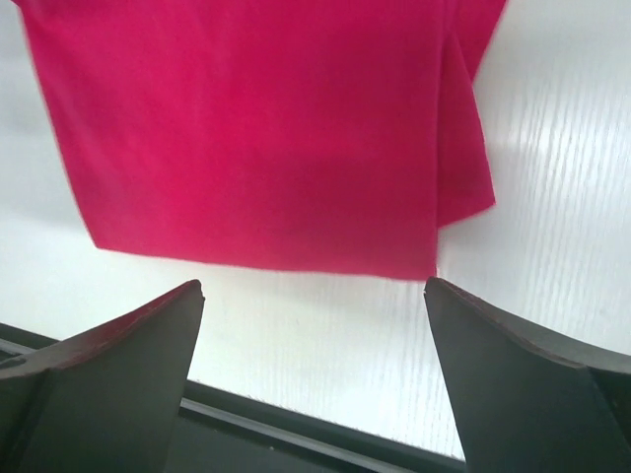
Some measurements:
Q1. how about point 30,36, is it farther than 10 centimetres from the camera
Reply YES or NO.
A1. YES

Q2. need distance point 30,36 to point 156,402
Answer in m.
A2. approx. 0.249 metres

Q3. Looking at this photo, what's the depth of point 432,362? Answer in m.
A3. approx. 0.226 metres

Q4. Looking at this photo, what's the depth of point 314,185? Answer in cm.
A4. approx. 20.1 centimetres

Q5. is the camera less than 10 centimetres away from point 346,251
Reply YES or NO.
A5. NO

